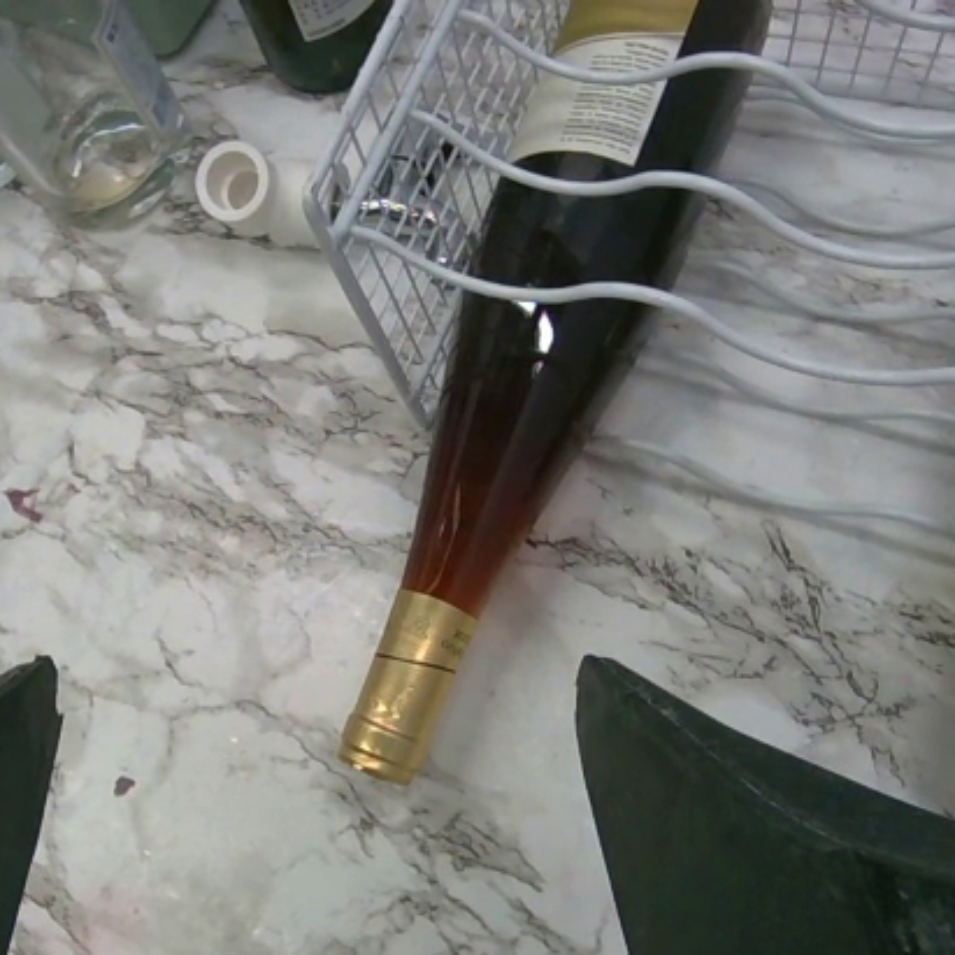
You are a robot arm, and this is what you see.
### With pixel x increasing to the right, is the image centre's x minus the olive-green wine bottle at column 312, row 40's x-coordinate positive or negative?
positive

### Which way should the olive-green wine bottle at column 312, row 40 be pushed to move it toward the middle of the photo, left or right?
right

